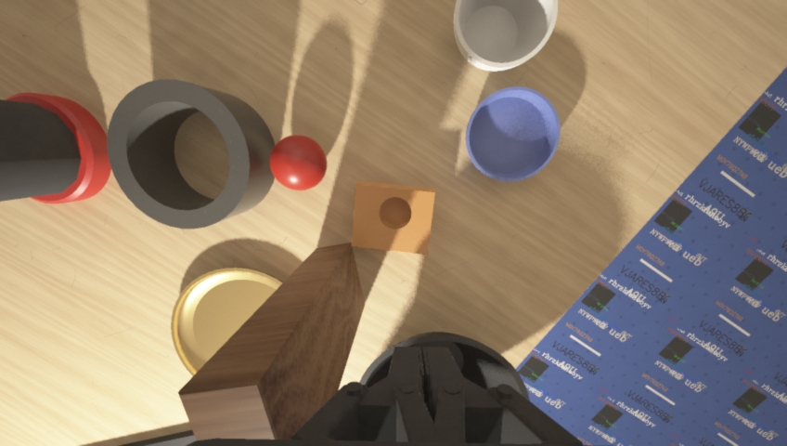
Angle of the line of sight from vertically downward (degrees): 14
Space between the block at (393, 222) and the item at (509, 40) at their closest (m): 0.091
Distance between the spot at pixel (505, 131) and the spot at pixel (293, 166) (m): 0.164
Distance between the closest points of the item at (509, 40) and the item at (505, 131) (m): 0.013
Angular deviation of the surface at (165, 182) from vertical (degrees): 0
